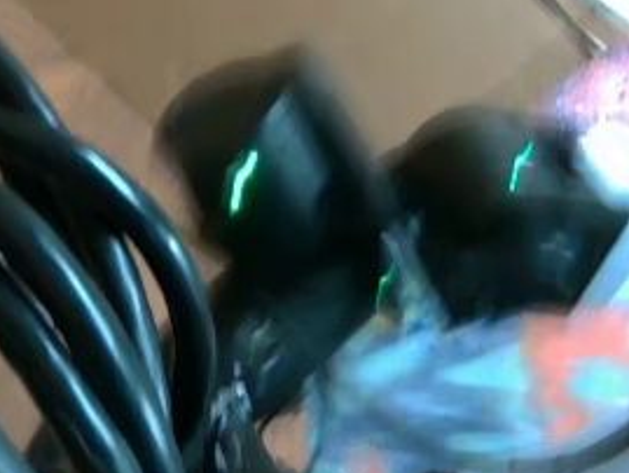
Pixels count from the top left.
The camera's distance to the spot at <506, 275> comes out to 30.9 cm.
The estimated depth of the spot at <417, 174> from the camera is 32.2 cm.
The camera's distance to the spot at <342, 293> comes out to 31.4 cm.
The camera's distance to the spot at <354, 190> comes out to 29.9 cm.
